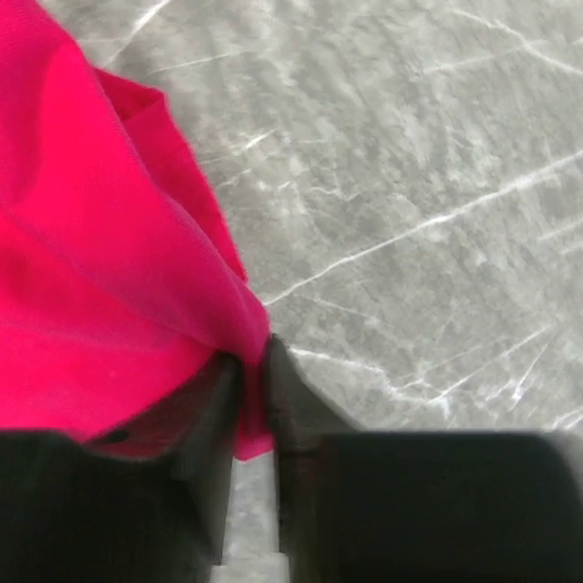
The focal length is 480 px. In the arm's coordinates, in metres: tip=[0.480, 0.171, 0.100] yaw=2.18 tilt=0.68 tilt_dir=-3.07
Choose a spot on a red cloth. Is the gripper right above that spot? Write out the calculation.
Red cloth: pixel (60, 276)
Going straight down, the gripper lands at: (192, 278)
Offset right in the picture: about -0.055 m
Offset up in the picture: about 0.013 m
Picture right, in the arm's axes = (cos(yaw), sin(yaw)) = (cos(2.18), sin(2.18)) = (-0.572, 0.820)
Picture up, in the arm's axes = (-sin(yaw), cos(yaw)) = (-0.820, -0.572)
Move = offset right * picture right + offset up * picture up = -0.055 * (-0.572, 0.820) + 0.013 * (-0.820, -0.572) = (0.021, -0.053) m
Goal = tip + move = (0.480, 0.171) + (0.021, -0.053) = (0.501, 0.118) m
Distance to move = sqrt(0.021^2 + (-0.053)^2) = 0.057 m
Lined up (within 0.02 m)? 0.057 >= 0.02, so no
